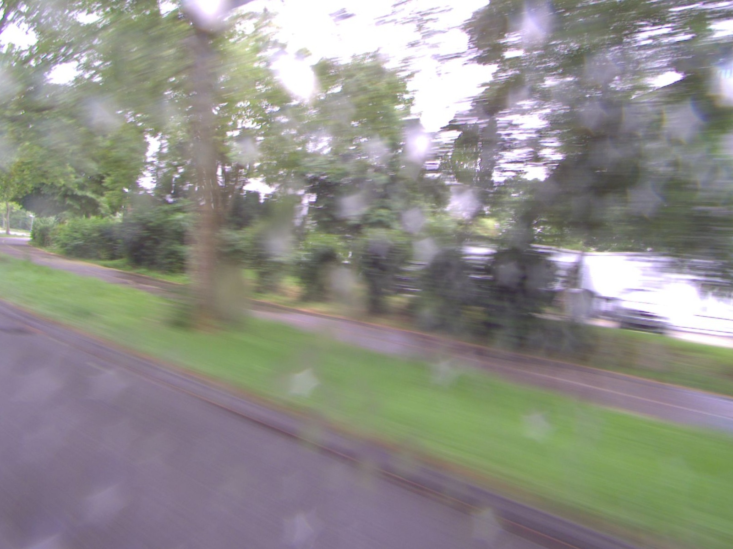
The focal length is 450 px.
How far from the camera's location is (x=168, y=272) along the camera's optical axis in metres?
23.6

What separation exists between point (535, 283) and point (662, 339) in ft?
13.6

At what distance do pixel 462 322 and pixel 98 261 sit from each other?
85.6 ft

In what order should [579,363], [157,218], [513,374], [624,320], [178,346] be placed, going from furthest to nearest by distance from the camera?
[157,218]
[624,320]
[579,363]
[513,374]
[178,346]

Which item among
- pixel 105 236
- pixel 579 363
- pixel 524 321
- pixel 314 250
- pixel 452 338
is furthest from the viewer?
pixel 105 236

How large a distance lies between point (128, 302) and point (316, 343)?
627 cm

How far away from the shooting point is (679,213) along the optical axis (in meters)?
9.16

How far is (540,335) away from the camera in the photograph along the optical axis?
39.3 feet

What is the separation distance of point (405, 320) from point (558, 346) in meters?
4.77

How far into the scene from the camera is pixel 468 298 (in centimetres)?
1312

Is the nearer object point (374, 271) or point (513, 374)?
point (513, 374)

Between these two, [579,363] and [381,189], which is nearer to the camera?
[579,363]

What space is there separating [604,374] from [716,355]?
3.69 metres

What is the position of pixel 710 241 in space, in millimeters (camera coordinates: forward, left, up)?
(10486, -8364, 781)

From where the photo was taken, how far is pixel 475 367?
8993mm

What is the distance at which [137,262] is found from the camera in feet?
84.9

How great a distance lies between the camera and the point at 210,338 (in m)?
7.72

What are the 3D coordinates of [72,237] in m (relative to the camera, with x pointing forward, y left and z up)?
(30.53, 18.90, 2.27)

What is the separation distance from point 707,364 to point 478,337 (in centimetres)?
548

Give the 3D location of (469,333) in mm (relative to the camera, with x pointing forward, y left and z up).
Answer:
(12866, -2995, -1652)

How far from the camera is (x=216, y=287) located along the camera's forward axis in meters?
8.66

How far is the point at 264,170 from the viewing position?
14004mm

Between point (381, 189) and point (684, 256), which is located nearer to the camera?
point (684, 256)
